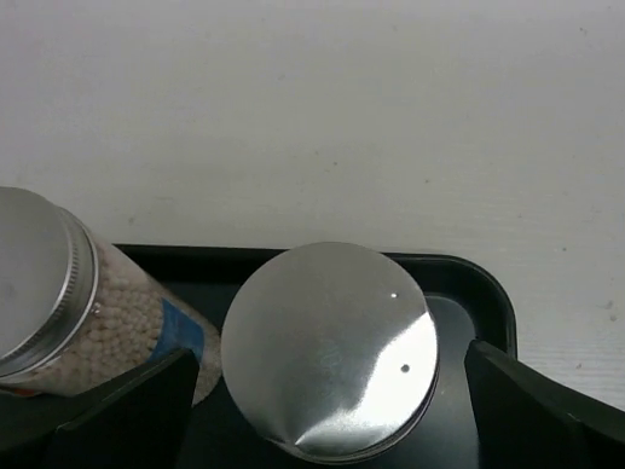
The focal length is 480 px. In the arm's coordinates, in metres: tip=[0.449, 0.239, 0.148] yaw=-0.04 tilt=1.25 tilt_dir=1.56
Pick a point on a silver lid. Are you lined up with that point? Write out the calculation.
Silver lid: pixel (331, 335)
Spot straight below the gripper: (329, 356)
Gap right in the picture: about 0.004 m
Gap up in the picture: about -0.003 m
Picture right, in the arm's axes = (cos(yaw), sin(yaw)) = (cos(-0.04), sin(-0.04)) = (0.999, -0.040)
Picture up, in the arm's axes = (-sin(yaw), cos(yaw)) = (0.040, 0.999)
Move = gap right * picture right + gap up * picture up = 0.004 * (0.999, -0.040) + (-0.003) * (0.040, 0.999) = (0.004, -0.003) m
Target = tip + move = (0.449, 0.239) + (0.004, -0.003) = (0.453, 0.236) m
Distance to move = sqrt(0.004^2 + (-0.003)^2) = 0.005 m
Lined up (within 0.02 m)? 0.005 < 0.02, so yes
